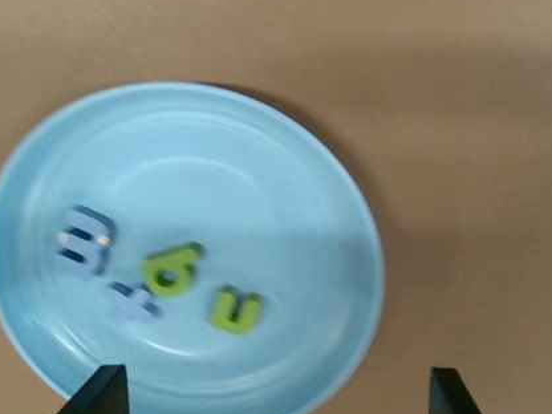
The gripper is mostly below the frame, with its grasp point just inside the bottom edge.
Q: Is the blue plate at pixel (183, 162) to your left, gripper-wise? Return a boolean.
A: True
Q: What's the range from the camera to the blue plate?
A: 26.2 cm.
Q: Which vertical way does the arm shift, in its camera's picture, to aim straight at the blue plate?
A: Up.
